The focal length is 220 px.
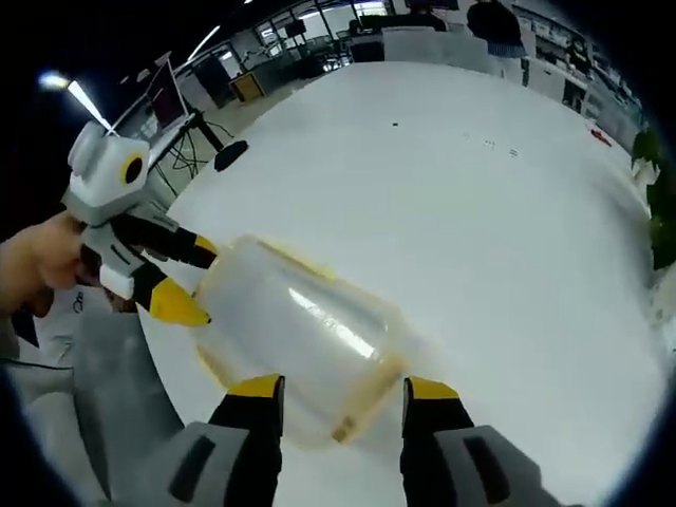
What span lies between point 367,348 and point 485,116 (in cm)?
46.4

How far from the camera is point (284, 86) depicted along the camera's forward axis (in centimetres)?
327.4

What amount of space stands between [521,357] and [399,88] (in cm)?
60.9

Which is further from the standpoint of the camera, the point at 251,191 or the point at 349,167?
the point at 251,191

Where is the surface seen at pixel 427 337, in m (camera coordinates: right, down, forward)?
(0.077, 0.059, 0.179)

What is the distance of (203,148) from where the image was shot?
7.442ft

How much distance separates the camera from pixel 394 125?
330mm

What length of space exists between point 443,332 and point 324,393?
12.0 centimetres

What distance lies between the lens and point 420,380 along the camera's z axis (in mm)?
101

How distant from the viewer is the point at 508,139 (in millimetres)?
247

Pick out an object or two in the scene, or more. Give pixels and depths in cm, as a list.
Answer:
- container (296, 338): 21.4 cm

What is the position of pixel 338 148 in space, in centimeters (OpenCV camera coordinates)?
(-0.1, -20.5, 33.5)

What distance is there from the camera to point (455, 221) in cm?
21.8

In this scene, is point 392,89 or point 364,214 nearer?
point 364,214

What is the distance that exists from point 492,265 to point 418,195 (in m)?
0.120

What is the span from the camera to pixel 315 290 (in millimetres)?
231

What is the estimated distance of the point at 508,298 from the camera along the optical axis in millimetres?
166

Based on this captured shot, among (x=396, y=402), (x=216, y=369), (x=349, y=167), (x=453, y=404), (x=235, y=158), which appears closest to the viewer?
(x=453, y=404)
